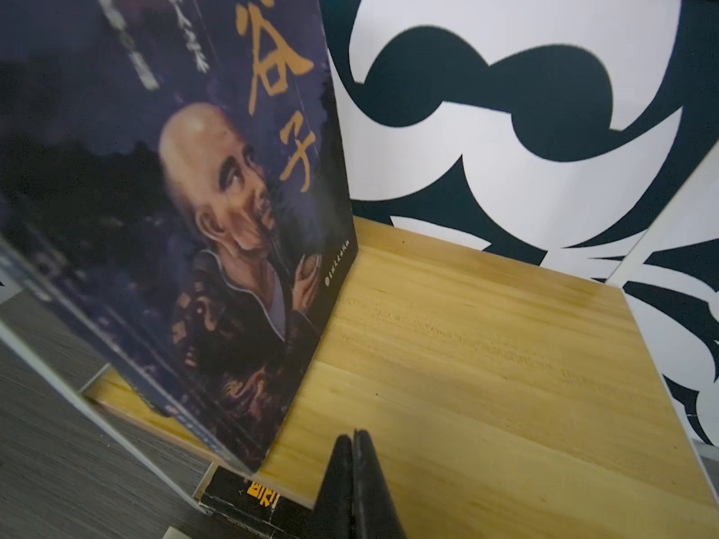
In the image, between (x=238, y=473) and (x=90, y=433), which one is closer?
(x=238, y=473)

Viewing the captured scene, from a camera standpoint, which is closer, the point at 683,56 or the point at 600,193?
the point at 683,56

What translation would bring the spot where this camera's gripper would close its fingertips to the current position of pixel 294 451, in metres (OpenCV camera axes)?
(-0.027, 0.025, 0.041)

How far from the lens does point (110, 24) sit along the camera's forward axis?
0.08 meters

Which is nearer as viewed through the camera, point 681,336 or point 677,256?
point 677,256

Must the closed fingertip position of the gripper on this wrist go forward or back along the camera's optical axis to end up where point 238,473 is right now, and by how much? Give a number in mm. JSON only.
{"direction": "forward", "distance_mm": 35}

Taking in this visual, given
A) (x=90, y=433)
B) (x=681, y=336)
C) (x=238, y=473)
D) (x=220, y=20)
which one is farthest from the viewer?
(x=681, y=336)

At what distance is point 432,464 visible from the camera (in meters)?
0.14

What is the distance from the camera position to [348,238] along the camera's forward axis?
211 mm

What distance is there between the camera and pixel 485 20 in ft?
0.79

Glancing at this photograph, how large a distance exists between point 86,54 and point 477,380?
19.5cm

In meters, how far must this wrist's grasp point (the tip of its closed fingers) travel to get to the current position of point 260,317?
0.06

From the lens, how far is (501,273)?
237mm

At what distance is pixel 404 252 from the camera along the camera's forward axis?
243mm

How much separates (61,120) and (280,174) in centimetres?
7.6

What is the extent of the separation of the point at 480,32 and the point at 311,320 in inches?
9.97

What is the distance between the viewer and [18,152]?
0.06 meters

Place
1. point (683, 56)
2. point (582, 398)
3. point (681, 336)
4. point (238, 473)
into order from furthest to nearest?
point (681, 336) > point (683, 56) > point (582, 398) > point (238, 473)

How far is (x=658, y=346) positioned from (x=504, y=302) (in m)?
0.28

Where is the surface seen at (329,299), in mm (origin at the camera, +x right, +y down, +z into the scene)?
(-19, 18, 186)

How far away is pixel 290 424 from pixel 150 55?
141mm

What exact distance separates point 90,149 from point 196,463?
0.33m

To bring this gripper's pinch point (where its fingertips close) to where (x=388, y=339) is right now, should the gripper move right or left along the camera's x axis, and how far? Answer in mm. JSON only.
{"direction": "right", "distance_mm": 19}

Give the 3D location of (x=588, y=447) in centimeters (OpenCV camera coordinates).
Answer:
(11.2, 8.2, 14.9)

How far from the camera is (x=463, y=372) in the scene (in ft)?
0.56

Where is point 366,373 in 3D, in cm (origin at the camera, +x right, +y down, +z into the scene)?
(0.4, 5.3, 16.5)

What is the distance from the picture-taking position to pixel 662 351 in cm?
35.3
